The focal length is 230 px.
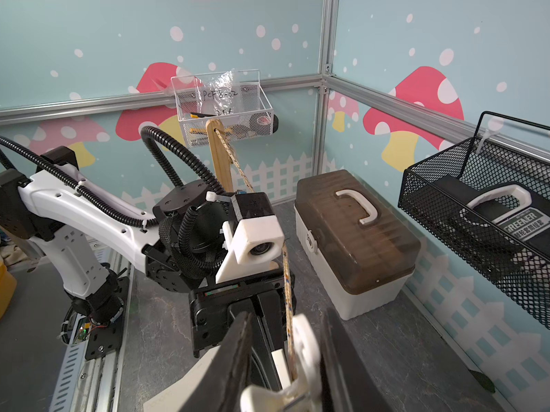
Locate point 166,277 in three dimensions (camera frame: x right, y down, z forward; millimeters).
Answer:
(-141, 86, 308)

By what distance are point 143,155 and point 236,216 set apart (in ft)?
2.254

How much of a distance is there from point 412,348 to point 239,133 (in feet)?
2.196

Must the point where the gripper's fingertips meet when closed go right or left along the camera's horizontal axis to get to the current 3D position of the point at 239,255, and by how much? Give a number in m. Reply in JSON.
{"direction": "left", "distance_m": 0.029}

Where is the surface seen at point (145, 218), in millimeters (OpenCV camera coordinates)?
(-179, 16, 325)

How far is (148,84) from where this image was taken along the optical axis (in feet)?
2.076

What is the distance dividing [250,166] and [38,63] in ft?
1.951

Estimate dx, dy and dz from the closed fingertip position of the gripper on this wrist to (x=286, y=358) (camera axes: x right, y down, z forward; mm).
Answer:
(6, 60, 82)

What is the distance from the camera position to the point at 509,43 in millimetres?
348

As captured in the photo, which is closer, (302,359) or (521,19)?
(302,359)

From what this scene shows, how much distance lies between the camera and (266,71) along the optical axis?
28.41 inches

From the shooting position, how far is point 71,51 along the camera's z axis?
21.48 inches

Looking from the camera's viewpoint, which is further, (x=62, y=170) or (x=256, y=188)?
(x=256, y=188)

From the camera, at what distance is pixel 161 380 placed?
51.2 cm

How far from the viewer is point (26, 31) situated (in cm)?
50.5

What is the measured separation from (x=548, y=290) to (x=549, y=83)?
0.280m

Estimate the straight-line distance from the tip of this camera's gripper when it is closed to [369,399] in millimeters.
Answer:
47

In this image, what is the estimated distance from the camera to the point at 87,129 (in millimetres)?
641

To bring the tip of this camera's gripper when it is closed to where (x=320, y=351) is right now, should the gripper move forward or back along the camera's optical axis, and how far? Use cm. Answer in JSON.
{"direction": "back", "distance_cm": 1.9}

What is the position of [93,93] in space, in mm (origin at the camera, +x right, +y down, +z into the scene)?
(-468, -273, 602)

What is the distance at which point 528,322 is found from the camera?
0.416m

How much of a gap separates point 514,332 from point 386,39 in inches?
25.53

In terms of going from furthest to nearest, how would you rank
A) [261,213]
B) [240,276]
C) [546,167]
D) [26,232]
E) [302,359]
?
[26,232] > [546,167] > [240,276] > [261,213] > [302,359]

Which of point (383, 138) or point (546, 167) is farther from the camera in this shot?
point (383, 138)

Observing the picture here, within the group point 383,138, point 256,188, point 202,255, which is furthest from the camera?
point 256,188

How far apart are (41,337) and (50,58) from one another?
2.030 ft

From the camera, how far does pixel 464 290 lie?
20.20 inches
